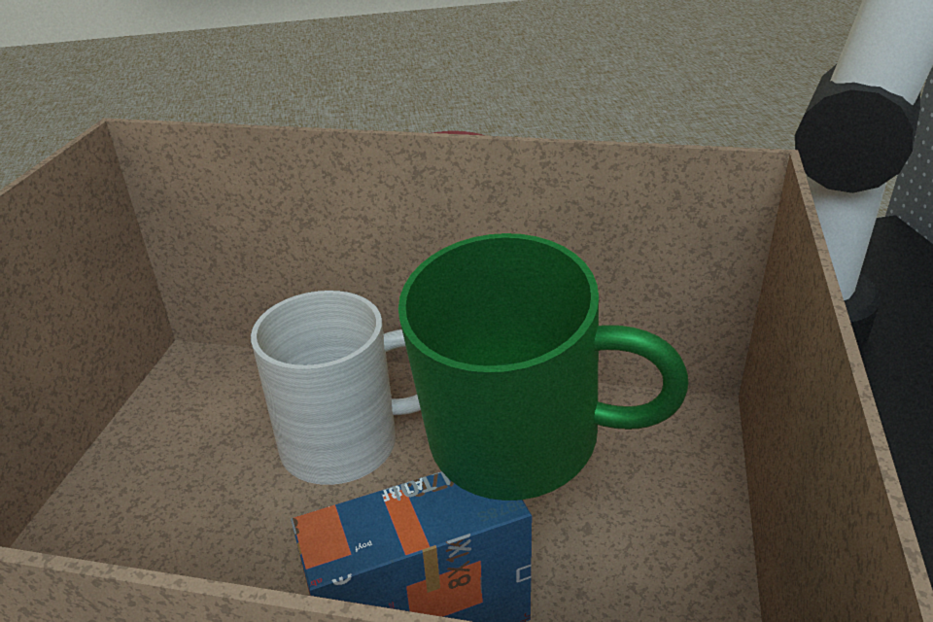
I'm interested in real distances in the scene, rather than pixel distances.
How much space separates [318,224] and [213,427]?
0.471 feet

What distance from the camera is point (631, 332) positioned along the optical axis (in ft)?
1.015

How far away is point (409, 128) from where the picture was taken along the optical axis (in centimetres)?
321.0

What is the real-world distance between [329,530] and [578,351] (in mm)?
132

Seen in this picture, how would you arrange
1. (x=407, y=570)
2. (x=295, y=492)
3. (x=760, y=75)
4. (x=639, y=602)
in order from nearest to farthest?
1. (x=407, y=570)
2. (x=639, y=602)
3. (x=295, y=492)
4. (x=760, y=75)

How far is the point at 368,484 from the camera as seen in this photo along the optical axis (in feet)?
1.515

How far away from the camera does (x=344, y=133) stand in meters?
0.457

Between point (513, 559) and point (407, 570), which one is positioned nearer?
point (407, 570)

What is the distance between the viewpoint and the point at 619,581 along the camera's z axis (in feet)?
1.322

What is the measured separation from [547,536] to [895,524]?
0.227 meters

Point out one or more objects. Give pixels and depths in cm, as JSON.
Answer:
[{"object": "box", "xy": [422, 552], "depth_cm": 32.9}]

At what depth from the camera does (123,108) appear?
351.4 cm

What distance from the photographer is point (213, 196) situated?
0.501 metres

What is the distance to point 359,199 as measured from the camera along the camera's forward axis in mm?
481

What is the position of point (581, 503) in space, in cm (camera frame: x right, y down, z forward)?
(6.4, 10.7, 44.4)

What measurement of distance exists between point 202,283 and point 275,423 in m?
0.143

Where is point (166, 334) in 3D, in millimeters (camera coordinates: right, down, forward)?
(-213, 17, 570)

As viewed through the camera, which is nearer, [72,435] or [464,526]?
[464,526]
